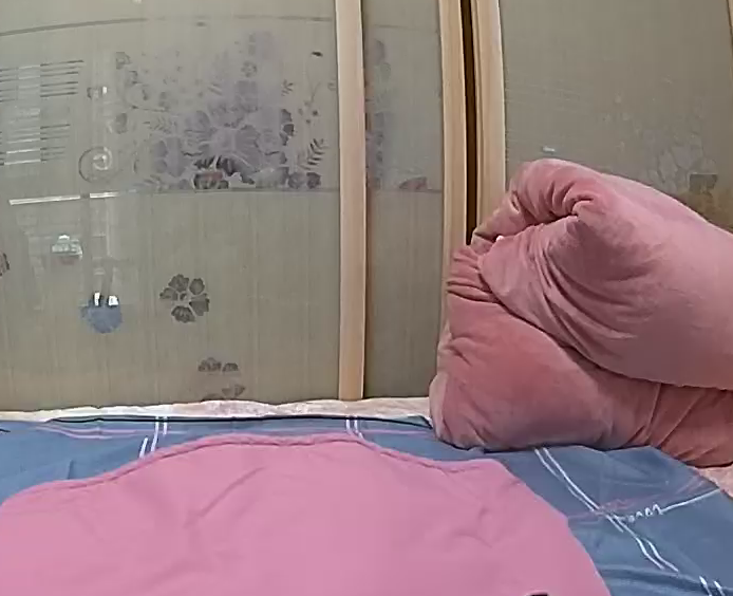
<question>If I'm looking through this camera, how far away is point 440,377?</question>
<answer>approximately 116.6 centimeters</answer>
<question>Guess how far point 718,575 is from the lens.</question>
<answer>approximately 62.4 centimeters</answer>
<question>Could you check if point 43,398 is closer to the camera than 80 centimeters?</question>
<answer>no</answer>
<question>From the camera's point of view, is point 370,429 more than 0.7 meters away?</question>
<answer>yes</answer>
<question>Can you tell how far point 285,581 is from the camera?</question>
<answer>approximately 46.6 centimeters</answer>
